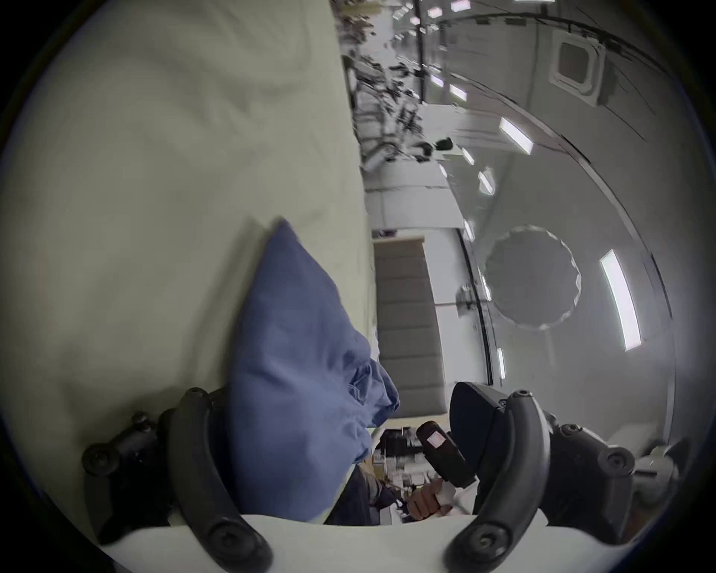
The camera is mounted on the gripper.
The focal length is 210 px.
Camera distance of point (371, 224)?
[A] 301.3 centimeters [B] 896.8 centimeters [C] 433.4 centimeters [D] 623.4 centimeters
[A] 301.3 centimeters
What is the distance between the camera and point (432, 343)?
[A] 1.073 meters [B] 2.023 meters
[A] 1.073 meters
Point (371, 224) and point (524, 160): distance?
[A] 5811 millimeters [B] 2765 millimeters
[A] 5811 millimeters
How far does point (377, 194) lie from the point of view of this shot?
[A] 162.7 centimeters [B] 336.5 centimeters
[B] 336.5 centimeters
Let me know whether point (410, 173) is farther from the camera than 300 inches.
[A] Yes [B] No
[B] No
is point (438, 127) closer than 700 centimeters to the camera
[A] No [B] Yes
[B] Yes
